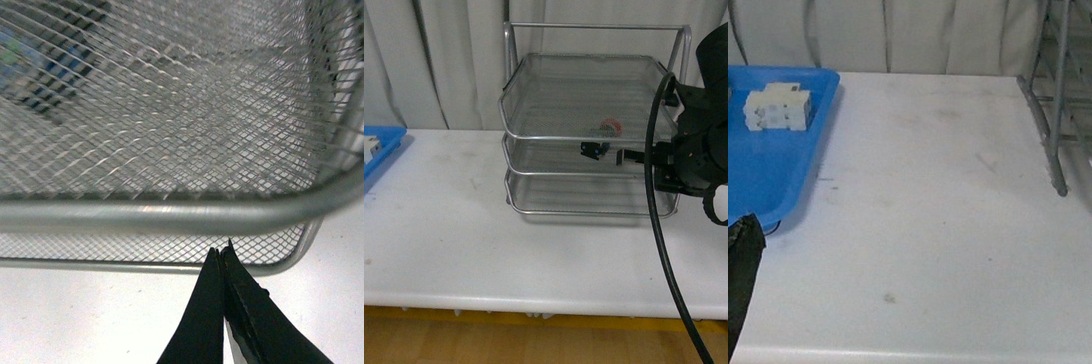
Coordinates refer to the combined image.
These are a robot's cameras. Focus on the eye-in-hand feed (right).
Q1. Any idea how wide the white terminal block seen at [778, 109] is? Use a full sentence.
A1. The white terminal block seen at [778, 109] is roughly 8.2 cm across.

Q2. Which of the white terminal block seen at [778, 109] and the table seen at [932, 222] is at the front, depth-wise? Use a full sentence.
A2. Depth-wise, of the white terminal block seen at [778, 109] and the table seen at [932, 222], the nearer is the table.

